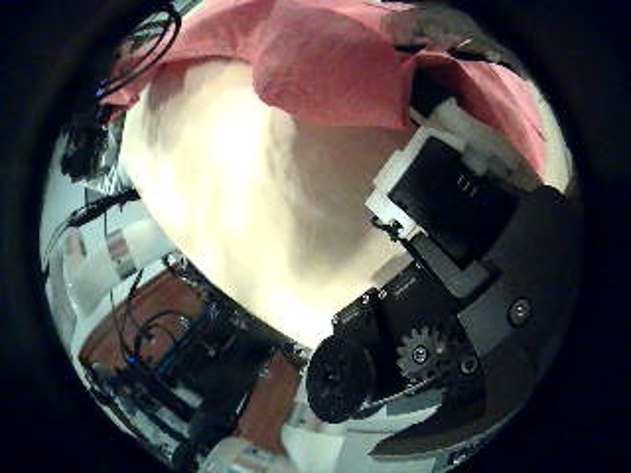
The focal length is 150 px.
- By what amount is pixel 322,284 deeper than pixel 365,140?
A: 17 mm
B: 50 mm
C: 86 mm
D: 29 mm
- B
- Is it the case that pixel 320,326 lies farther from the camera than pixel 271,178?
A: No
B: Yes
- B
- how far away is pixel 271,178 from pixel 365,140
A: 68 mm
B: 33 mm
- A
- How far away from the viewer does pixel 320,265 sit?
A: 119 mm
B: 58 mm
C: 28 mm
D: 14 mm
- A
- Say the depth of pixel 294,148.
A: 42 mm
B: 90 mm
- B
- i need the depth for pixel 245,198
A: 25 mm
B: 250 mm
C: 54 mm
D: 116 mm
- D
